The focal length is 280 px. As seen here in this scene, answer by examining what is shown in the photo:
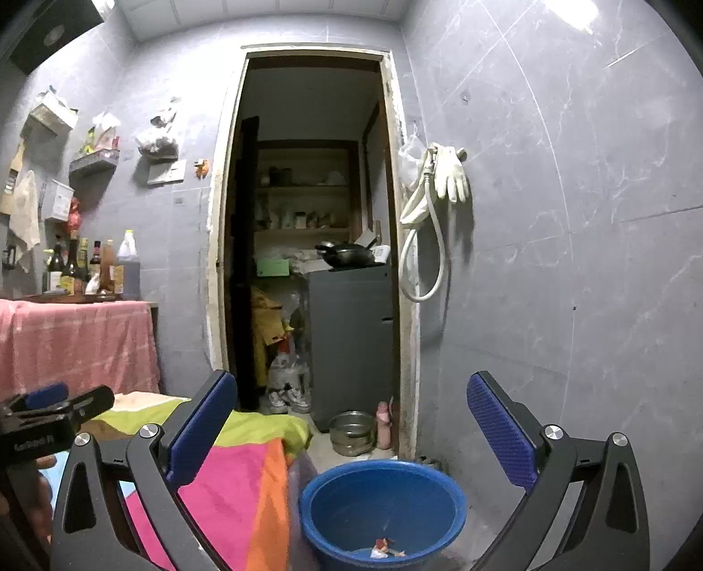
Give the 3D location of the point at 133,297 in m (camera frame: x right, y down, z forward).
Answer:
(-0.705, 0.035, 0.693)

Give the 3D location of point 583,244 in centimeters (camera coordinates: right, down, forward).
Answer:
(44.6, -8.1, 38.8)

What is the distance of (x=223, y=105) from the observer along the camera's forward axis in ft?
2.924

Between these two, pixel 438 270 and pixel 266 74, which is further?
pixel 266 74

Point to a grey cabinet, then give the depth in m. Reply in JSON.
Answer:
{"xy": [351, 343], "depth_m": 1.334}

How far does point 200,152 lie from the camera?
87.0cm

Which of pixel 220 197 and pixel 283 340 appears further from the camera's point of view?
pixel 283 340

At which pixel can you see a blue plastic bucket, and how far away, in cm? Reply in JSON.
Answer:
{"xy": [383, 514], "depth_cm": 43.9}

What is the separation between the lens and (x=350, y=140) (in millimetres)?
2246

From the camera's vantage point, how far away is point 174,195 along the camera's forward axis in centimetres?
84.9

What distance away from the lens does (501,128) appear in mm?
579

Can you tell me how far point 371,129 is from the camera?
76.31 inches

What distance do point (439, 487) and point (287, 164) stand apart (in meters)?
2.421

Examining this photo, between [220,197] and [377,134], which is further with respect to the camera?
[377,134]

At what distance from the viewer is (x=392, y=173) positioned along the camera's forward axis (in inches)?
41.73

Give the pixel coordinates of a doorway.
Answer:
(315, 244)

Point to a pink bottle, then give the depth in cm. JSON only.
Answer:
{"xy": [383, 426], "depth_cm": 113.5}

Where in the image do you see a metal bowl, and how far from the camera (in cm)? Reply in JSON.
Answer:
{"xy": [351, 431], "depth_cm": 111.2}

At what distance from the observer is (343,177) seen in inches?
88.91

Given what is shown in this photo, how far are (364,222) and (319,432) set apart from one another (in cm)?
157.3

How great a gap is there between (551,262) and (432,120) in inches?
30.64

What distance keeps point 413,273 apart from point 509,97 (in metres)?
0.692
